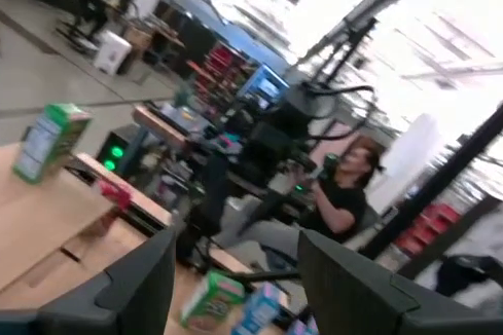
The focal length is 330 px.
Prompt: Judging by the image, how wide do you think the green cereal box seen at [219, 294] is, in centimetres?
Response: 8.4 cm.

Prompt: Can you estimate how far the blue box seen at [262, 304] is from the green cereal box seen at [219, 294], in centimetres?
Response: 11.1 cm.

